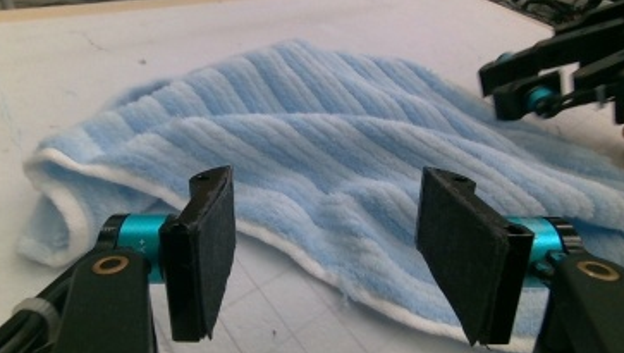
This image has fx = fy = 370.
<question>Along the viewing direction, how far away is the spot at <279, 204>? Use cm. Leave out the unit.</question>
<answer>17.7</answer>
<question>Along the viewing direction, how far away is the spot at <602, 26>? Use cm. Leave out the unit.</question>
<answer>25.0</answer>
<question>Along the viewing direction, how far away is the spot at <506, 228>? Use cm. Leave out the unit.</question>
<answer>7.3</answer>
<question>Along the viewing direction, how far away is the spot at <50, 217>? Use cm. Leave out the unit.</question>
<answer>15.3</answer>
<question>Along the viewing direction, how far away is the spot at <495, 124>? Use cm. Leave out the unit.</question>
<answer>26.8</answer>
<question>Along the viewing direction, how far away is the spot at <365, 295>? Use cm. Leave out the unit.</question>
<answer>16.0</answer>
